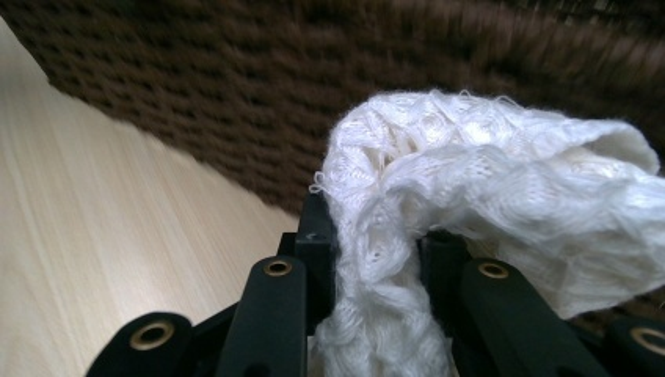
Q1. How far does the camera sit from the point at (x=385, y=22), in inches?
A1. Approximately 3.5 in.

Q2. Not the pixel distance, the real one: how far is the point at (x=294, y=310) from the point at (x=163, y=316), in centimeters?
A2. Approximately 2.4 cm.

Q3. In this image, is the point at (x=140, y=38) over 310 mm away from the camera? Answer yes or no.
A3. No.

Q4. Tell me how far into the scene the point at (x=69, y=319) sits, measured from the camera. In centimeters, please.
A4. Approximately 15.4 cm.

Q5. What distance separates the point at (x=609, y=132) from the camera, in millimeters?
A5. Approximately 65 mm.

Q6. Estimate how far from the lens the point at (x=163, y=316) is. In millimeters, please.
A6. Approximately 60 mm.

